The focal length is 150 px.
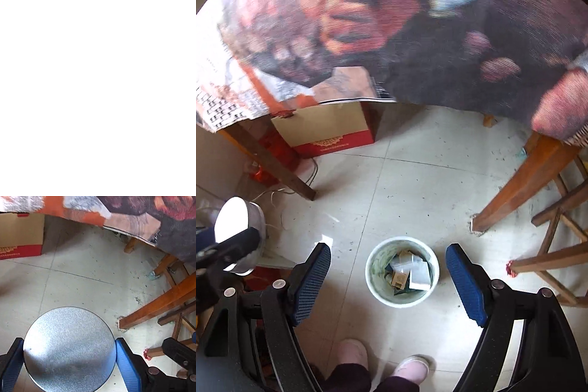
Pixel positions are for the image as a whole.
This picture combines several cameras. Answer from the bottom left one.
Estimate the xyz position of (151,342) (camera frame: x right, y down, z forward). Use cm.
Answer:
(29.5, 25.6, 76.0)

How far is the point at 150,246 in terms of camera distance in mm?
1124

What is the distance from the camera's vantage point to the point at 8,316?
1.855 ft

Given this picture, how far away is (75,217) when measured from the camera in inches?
7.06

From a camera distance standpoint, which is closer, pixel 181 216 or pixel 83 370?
pixel 83 370

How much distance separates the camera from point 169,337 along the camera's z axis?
5.36 inches

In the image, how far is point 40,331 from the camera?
100mm

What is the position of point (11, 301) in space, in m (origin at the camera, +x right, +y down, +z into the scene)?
(-0.381, 0.031, 0.598)

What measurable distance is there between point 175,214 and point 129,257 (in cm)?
83.4

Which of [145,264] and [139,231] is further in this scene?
[145,264]

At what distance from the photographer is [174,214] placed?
159mm

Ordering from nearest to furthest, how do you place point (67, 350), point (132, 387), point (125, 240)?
point (132, 387) → point (67, 350) → point (125, 240)

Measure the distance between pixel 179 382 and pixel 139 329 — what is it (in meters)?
0.735

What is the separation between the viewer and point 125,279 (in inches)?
34.49

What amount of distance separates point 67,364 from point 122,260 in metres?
0.899

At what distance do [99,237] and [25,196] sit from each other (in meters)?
0.863

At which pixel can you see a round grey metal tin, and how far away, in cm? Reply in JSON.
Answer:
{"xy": [69, 352], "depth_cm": 9.8}

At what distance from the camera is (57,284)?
2.347ft
